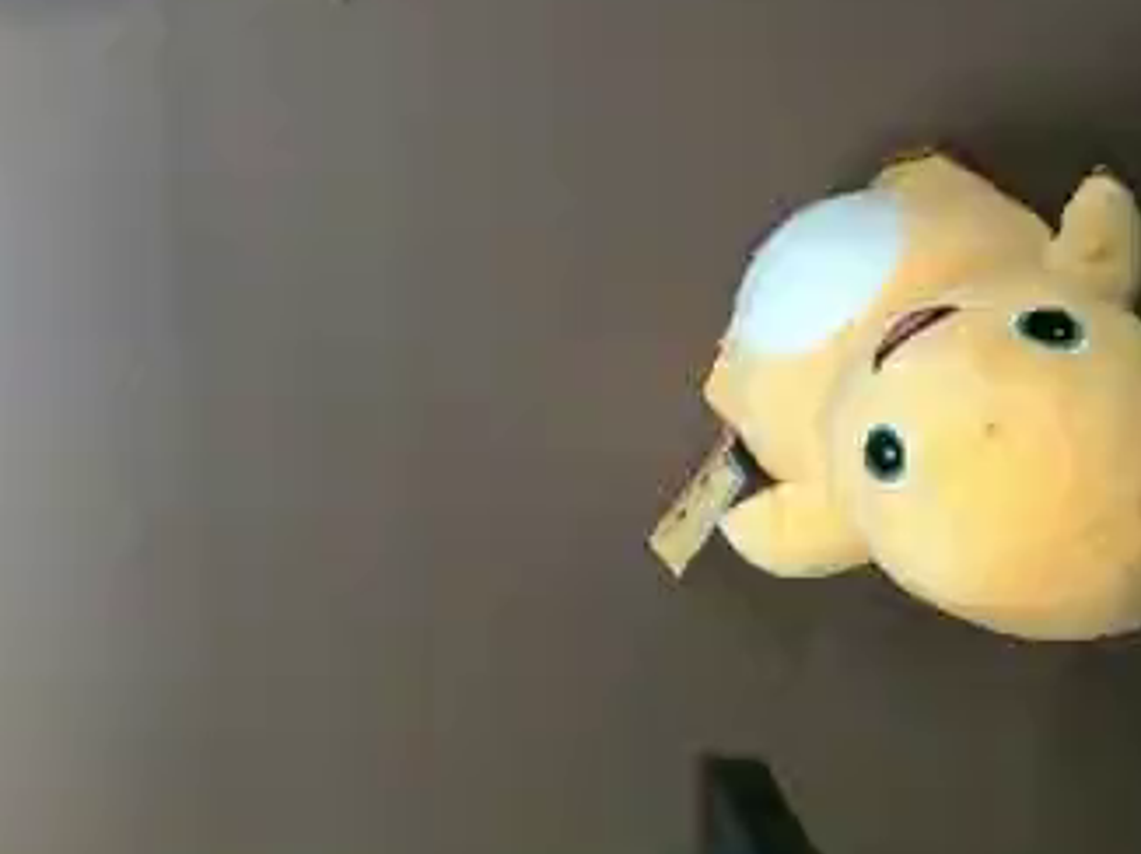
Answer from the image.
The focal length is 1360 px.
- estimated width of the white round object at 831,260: 7.8 cm
